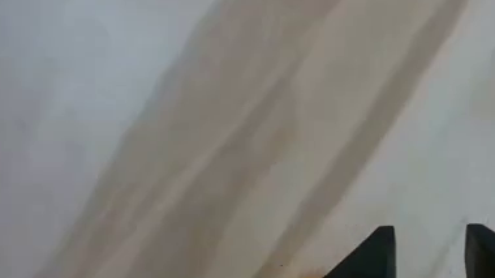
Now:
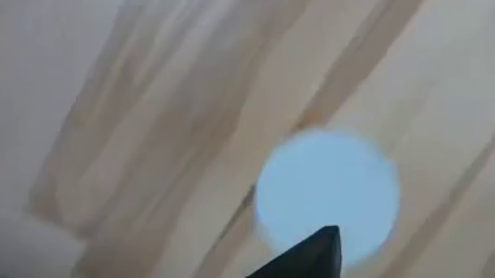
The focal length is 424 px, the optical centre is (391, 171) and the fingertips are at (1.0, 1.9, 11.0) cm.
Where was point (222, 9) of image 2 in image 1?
[204, 161]
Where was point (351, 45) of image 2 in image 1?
[315, 189]
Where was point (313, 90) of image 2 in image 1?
[280, 231]
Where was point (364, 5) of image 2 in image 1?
[327, 155]
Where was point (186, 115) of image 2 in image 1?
[165, 257]
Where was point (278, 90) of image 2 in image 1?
[249, 234]
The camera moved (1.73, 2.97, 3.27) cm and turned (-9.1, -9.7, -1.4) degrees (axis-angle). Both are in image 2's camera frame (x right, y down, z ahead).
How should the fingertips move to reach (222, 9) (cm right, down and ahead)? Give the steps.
Same point in image 1: (204, 161)
Lens distortion: small
With the camera's turn undone = (204, 161) rotated by (9.1, 9.7, 1.4) degrees = (283, 92)
Shift in y = 92 - 9 = 83 px
Pixels from centre = 92 - 171 = -79 px
Depth = (focal length * move down - pixels from centre * move ahead) / shift = (424 * 2.97 - (-79) * 3.27) / 83 = (1259.28 - (-258.33)) / 83 = 1517.61 / 83 = 18.3 cm
Right of the camera = (x - centre x) * depth / focal length = (222 - 391) * 18.3 / 424 = -7.3 cm
Down from the camera = (y - centre y) * depth / focal length = (9 - 171) * 18.3 / 424 = -7.0 cm
Offset = (right, down, depth) - fingertips = (-7.3, -7.0, 18.3) - (1.0, 1.9, 11.0) = (-8.3, -8.9, 7.3) cm
Between the fingers? no
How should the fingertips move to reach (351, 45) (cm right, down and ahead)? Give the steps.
Same point in image 1: (315, 189)
Lens distortion: small
With the camera's turn undone = (315, 189) rotated by (9.1, 9.7, 1.4) degrees = (388, 121)
Shift in y = 121 - 45 = 76 px
Pixels from centre = 121 - 171 = -50 px
Depth = (focal length * move down - pixels from centre * move ahead) / shift = (424 * 2.97 - (-50) * 3.27) / 76 = (1259.28 - (-163.5)) / 76 = 1422.78 / 76 = 18.7 cm
Right of the camera = (x - centre x) * depth / focal length = (351 - 391) * 18.7 / 424 = -1.8 cm
Down from the camera = (y - centre y) * depth / focal length = (45 - 171) * 18.7 / 424 = -5.6 cm
Offset = (right, down, depth) - fingertips = (-1.8, -5.6, 18.7) - (1.0, 1.9, 11.0) = (-2.8, -7.5, 7.7) cm
Between the fingers? no
